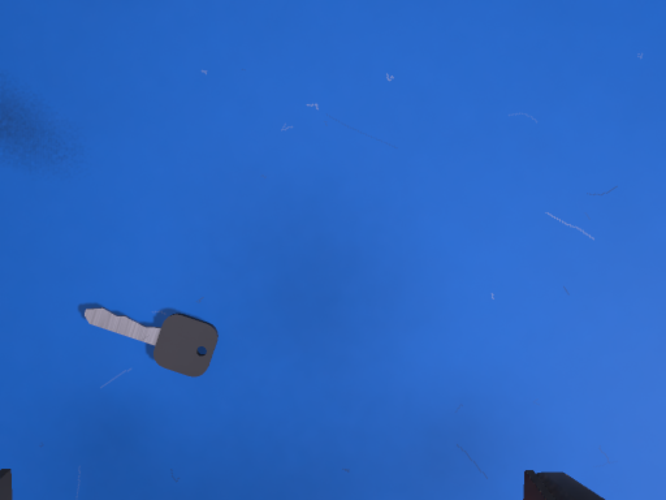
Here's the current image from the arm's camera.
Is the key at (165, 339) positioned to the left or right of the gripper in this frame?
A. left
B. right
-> A
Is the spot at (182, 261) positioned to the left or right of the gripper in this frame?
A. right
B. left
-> B
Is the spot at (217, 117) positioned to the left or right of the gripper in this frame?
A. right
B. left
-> B
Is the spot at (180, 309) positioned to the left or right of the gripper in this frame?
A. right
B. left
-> B
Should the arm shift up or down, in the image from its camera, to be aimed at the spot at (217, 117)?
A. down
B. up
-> B
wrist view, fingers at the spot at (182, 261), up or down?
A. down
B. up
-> B
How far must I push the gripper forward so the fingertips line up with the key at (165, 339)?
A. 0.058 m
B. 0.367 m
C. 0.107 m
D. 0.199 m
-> C
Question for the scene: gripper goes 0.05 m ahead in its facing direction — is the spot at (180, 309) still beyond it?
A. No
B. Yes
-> B
